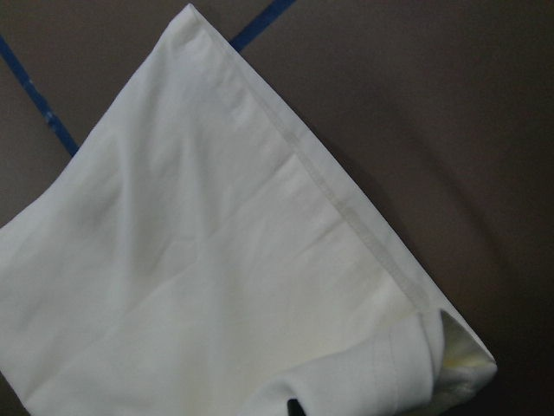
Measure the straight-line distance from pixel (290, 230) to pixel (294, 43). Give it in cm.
12.3 centimeters
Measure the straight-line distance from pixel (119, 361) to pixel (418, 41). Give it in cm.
31.3 centimeters
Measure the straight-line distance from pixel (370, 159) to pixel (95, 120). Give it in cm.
20.6 centimeters
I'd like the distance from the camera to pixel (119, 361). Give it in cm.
31.3 centimeters
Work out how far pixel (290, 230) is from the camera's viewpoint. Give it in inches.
10.5 inches
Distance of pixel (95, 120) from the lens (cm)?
30.3 centimeters
